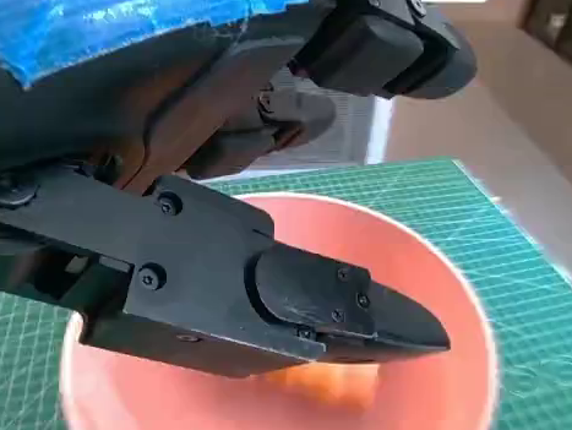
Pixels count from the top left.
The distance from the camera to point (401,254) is 26.3 cm.
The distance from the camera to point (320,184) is 48.2 cm.
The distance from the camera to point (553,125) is 214.1 cm.
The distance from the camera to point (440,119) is 214.9 cm.
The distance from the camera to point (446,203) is 46.3 cm.
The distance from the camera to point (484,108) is 225.1 cm.
